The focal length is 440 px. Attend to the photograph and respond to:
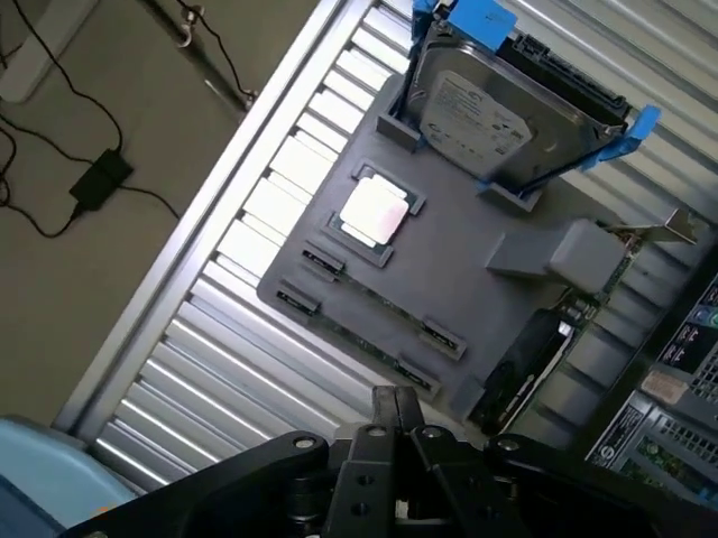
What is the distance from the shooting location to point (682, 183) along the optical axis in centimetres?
34.9

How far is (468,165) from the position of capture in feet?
1.059

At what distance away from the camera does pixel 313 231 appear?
0.347 meters

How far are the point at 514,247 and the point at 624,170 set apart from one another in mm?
128

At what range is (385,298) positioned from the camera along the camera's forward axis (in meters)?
0.347

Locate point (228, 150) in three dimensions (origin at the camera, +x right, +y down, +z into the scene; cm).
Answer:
(-10.3, -9.9, 35.1)

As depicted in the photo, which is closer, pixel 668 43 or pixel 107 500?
pixel 107 500

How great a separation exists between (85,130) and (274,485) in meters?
1.382

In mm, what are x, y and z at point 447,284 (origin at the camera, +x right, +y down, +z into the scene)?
(70, 8, 346)

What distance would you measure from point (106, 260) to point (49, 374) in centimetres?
36.4

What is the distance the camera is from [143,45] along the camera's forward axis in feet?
3.868

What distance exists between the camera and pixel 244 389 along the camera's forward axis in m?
0.360

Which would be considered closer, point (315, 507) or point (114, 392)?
point (315, 507)

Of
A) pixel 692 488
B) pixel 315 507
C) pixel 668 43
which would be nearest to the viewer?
pixel 315 507

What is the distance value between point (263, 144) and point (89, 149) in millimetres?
1088

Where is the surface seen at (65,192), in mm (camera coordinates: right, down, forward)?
(-800, -225, 1196)

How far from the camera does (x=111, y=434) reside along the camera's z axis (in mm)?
362

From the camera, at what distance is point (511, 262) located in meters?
0.296

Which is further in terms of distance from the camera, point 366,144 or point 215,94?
point 215,94

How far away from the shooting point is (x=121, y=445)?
0.363 metres

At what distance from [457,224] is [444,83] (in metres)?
0.130

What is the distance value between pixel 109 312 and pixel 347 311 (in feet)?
3.618

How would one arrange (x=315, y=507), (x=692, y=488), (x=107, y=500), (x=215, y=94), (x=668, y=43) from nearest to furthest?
(x=315, y=507) → (x=692, y=488) → (x=107, y=500) → (x=668, y=43) → (x=215, y=94)
